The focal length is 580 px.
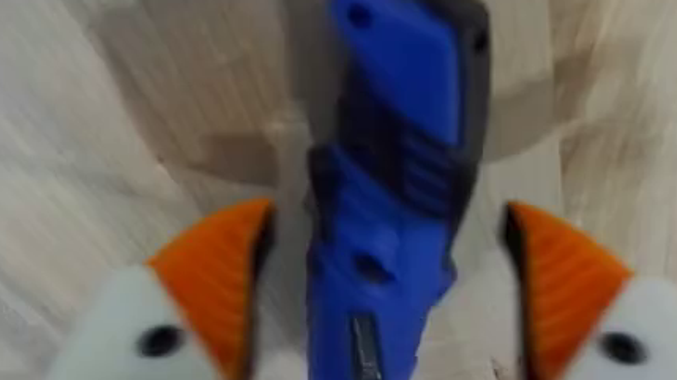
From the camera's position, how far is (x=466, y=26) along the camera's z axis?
0.142 meters

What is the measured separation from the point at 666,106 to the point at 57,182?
8.88 inches

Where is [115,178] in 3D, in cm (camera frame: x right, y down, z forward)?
(-8.0, -0.4, 21.4)

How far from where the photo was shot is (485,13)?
148 mm

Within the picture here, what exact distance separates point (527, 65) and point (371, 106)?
0.069 m

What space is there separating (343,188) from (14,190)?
0.404 feet

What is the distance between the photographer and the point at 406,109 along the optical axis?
155 millimetres

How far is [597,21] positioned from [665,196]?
9.6 centimetres

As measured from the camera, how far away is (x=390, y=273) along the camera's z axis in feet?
0.588

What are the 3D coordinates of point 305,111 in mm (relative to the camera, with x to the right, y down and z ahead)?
(-11, -27, 201)

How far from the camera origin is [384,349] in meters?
0.196

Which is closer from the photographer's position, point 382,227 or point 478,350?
point 382,227

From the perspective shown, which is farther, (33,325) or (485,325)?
(485,325)

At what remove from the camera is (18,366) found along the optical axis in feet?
0.910

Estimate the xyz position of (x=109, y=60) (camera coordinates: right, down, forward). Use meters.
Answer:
(-0.071, -0.040, 0.185)

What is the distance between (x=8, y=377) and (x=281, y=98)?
0.202m

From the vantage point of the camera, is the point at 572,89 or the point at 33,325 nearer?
the point at 572,89

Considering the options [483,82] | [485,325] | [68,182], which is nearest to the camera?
[483,82]

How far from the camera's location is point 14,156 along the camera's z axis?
0.674 feet

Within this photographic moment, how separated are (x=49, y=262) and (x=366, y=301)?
0.443 ft

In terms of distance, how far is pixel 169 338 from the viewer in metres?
0.139

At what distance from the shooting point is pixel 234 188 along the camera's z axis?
0.723ft

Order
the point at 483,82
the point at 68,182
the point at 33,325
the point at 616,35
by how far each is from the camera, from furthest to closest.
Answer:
the point at 33,325, the point at 68,182, the point at 616,35, the point at 483,82
